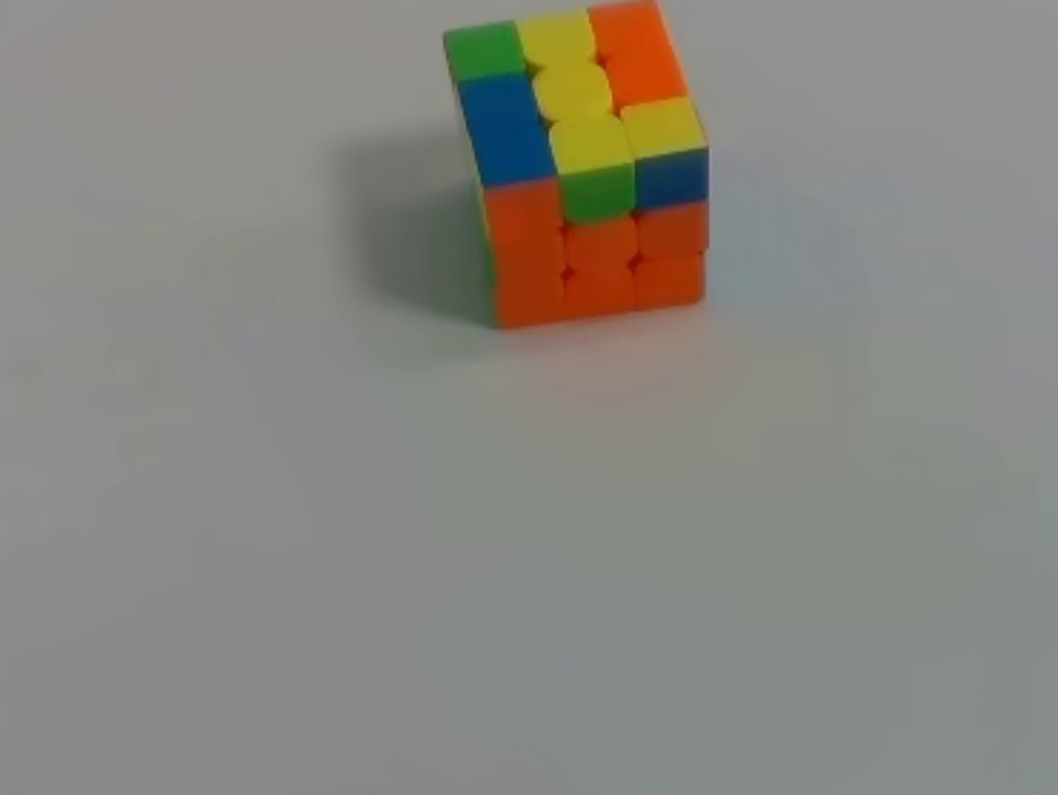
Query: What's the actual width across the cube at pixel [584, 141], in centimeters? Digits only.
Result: 5.5
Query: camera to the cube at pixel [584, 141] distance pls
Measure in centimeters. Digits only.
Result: 41.9
